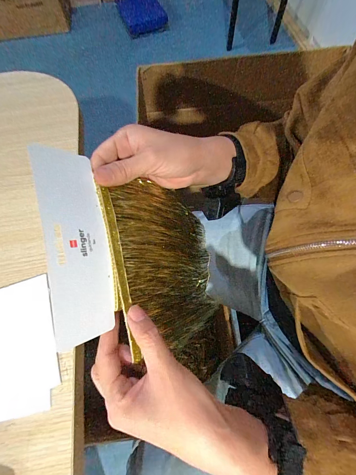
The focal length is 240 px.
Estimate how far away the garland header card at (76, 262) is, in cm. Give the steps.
Edge pixels: (61, 149), (87, 341)
Physical size: about 16.5 cm
Size in pixels = sqrt((87 - 61)^2 + (341 - 149)^2) = 194 px
Depth = focal length * physical size / size in pixels = 240 * 16.5 / 194 = 20.4 cm
